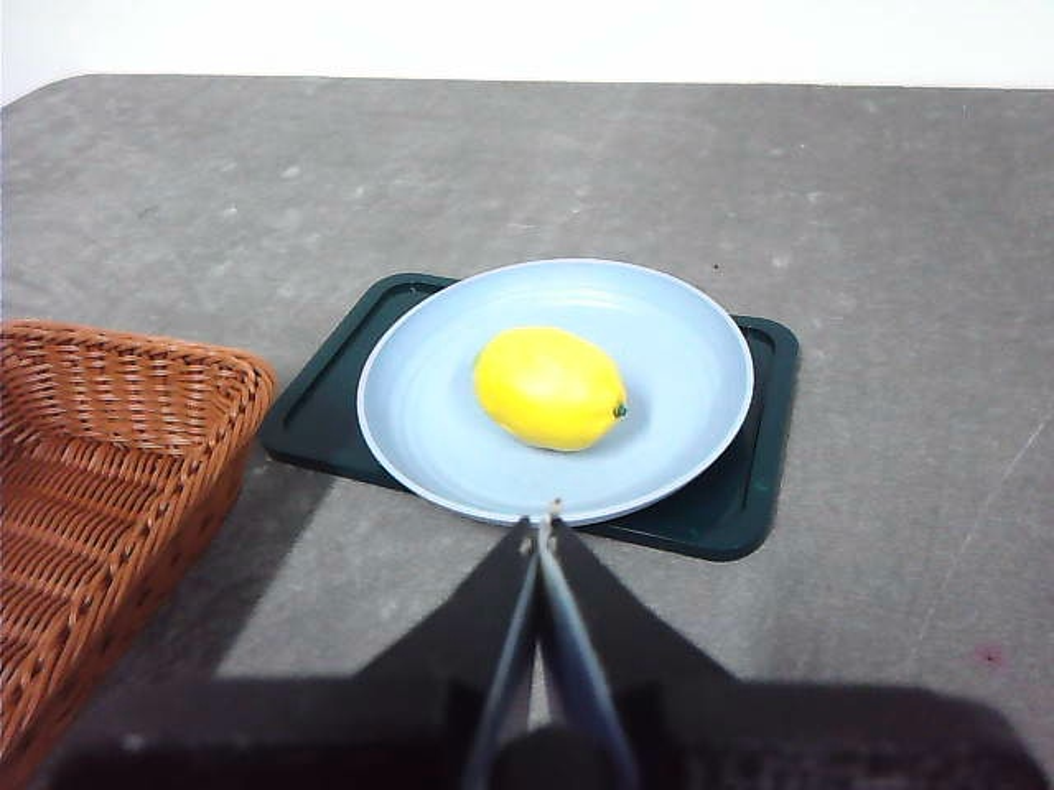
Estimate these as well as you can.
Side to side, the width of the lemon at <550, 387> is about 0.069 metres.
